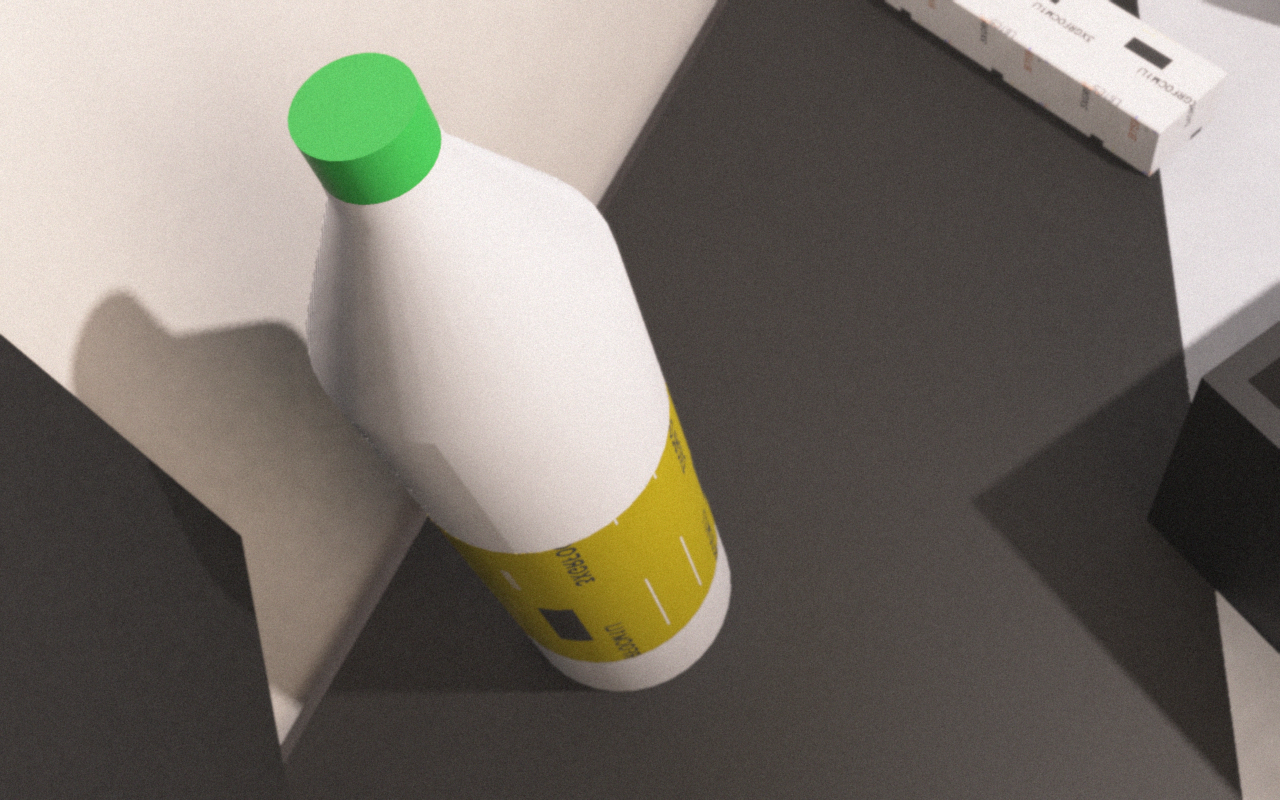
### Measure the straight-line distance from point 220,574 to the bottle at pixel 506,379. Measure in millimeters. Leave out the unit.
179

### Let me know the depth of the bottle at pixel 506,379. Measure in millimeters. Leave out the unit.
329

### What distance is point 208,314 from the camera at (millimeters)? Leave out the unit.
449

